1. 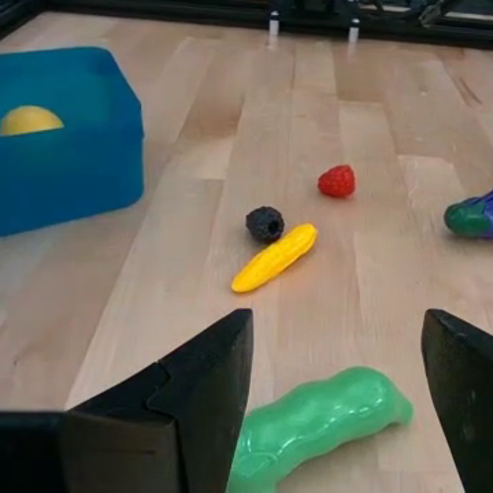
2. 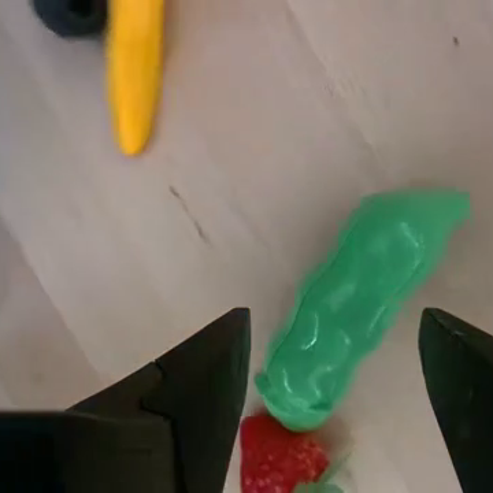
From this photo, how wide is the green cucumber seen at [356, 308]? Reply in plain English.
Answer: Probably around 26mm.
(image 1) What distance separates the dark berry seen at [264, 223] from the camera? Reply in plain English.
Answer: It's about 272mm away.
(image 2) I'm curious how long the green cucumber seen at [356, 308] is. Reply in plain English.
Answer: 80mm or so.
